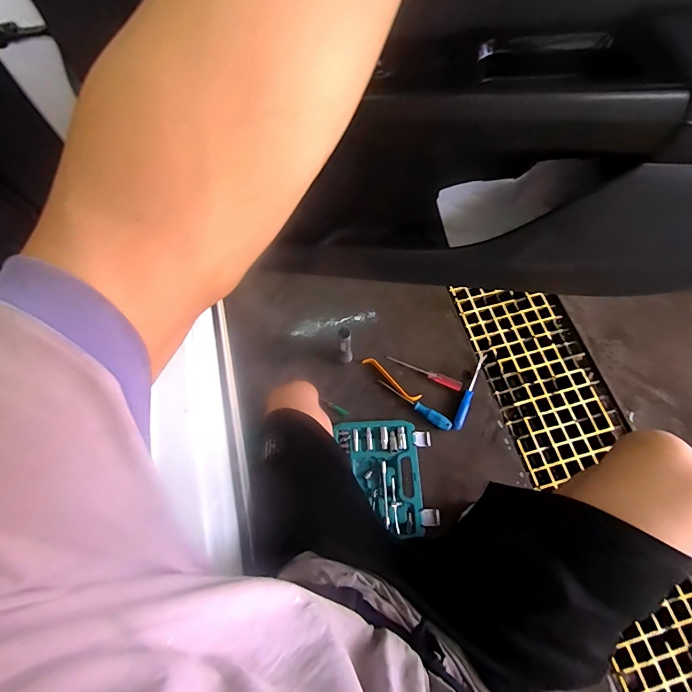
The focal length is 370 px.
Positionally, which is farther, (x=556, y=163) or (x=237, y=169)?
(x=556, y=163)

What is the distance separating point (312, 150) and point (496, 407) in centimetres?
89.6

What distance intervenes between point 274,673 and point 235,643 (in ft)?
0.100

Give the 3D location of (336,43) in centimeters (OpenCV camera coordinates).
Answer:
(-0.3, -11.3, 13.9)

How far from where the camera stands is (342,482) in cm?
74.7

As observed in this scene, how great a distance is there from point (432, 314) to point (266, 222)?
2.949ft

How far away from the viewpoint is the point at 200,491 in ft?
1.861

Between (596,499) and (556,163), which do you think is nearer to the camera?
(596,499)

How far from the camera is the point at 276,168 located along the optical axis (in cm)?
15.7

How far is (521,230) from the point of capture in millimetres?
447

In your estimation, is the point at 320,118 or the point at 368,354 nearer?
the point at 320,118

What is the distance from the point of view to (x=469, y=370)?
0.961 m

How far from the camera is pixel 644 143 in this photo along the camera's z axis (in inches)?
12.82

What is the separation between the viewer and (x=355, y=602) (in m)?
0.433

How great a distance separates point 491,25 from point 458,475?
802 mm

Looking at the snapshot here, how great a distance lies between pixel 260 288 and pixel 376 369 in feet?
1.223

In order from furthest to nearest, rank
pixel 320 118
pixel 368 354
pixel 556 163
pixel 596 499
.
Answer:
1. pixel 368 354
2. pixel 556 163
3. pixel 596 499
4. pixel 320 118

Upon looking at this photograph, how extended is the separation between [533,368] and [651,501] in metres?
0.604

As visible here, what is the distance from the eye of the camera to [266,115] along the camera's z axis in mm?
143

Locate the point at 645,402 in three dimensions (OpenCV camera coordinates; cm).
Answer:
(72.1, 13.6, 90.3)

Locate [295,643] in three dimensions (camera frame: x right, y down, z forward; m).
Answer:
(-0.035, 0.204, 0.256)

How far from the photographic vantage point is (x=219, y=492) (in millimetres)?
587

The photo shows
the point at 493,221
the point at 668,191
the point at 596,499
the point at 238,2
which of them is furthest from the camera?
the point at 493,221
